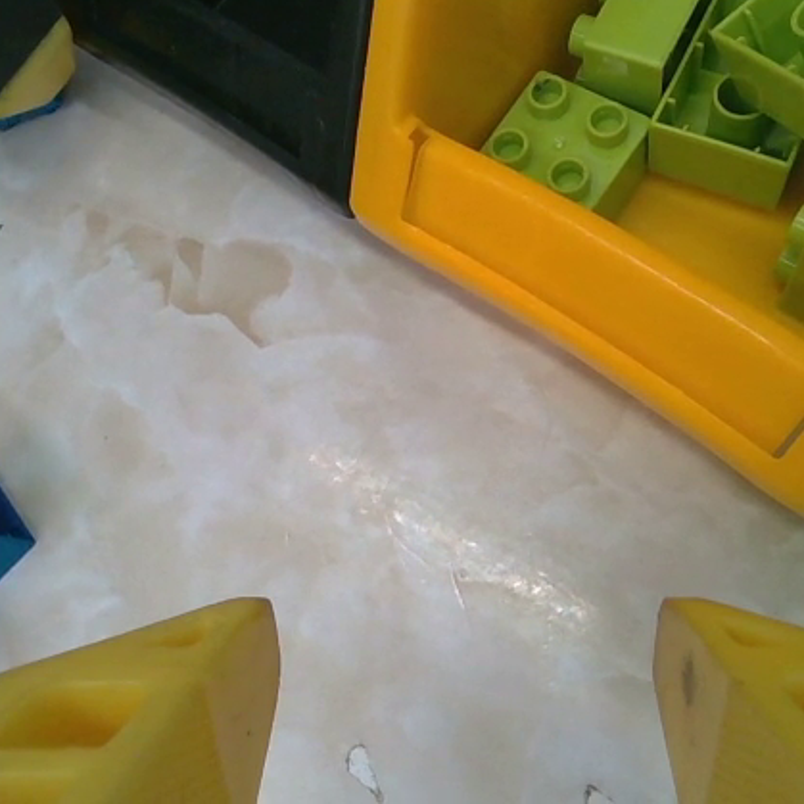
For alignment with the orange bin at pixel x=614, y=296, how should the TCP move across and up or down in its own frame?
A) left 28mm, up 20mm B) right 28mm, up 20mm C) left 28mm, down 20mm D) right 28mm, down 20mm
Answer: B
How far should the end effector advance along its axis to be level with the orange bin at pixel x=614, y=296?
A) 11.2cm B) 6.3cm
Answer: B
